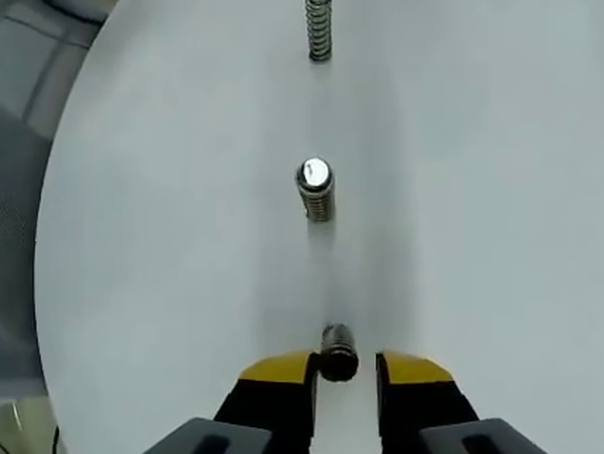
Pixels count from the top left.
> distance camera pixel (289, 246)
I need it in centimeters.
16.9
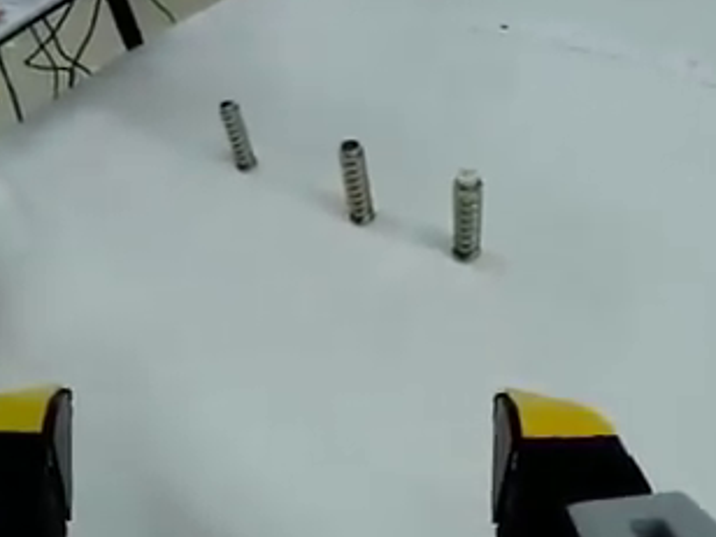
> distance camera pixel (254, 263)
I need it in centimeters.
30.9
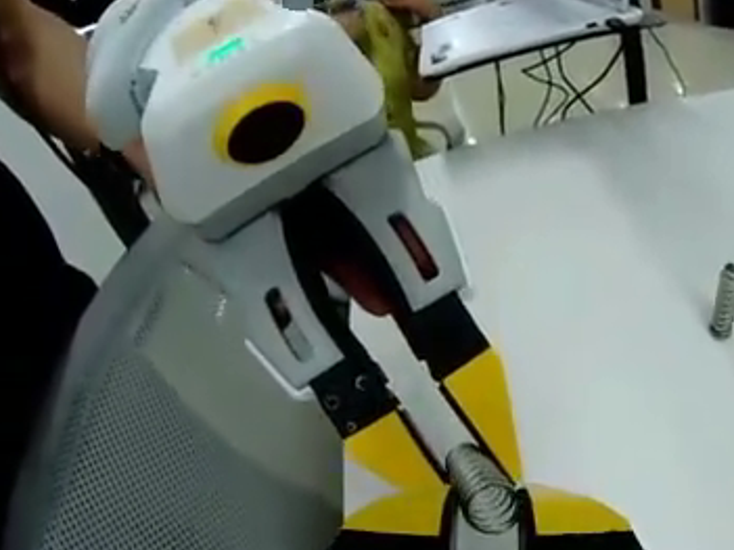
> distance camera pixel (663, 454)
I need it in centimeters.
18.8
